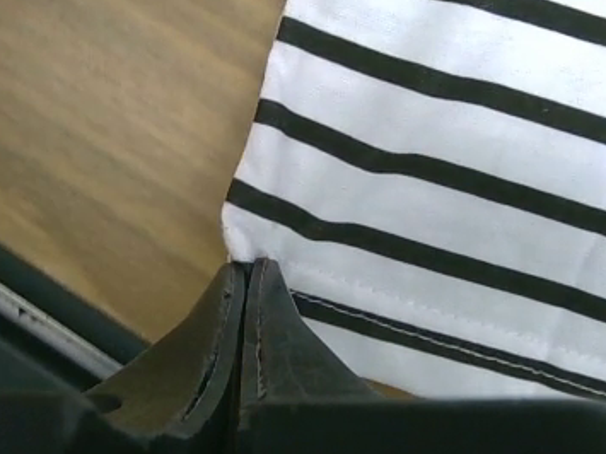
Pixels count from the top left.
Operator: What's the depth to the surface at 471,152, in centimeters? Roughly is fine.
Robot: 15 centimeters
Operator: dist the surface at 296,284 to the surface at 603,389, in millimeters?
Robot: 77 millimeters
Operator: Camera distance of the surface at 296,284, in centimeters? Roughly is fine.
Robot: 16 centimeters
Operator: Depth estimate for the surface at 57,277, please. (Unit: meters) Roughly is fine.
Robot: 0.16 meters
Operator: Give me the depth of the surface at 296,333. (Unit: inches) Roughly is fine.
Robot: 4 inches
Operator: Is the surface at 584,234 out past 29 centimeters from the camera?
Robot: no
